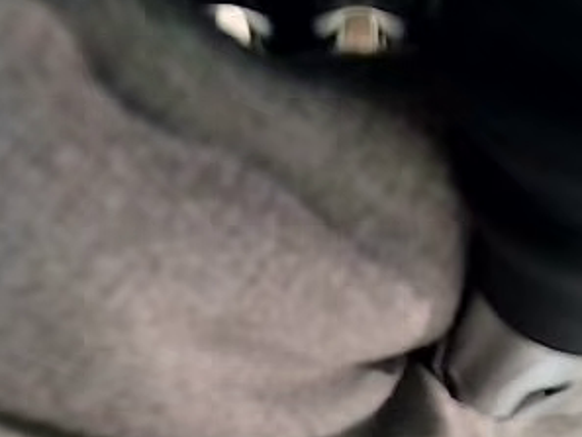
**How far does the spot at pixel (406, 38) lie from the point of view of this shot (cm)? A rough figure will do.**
roughly 8 cm

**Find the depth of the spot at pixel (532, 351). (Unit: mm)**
roughly 74 mm

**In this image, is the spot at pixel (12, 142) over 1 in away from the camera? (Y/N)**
Y

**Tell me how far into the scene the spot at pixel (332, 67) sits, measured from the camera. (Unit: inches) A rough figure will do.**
roughly 3 in

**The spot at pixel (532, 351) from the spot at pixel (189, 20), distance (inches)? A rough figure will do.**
roughly 2 in

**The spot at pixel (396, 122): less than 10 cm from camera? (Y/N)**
Y

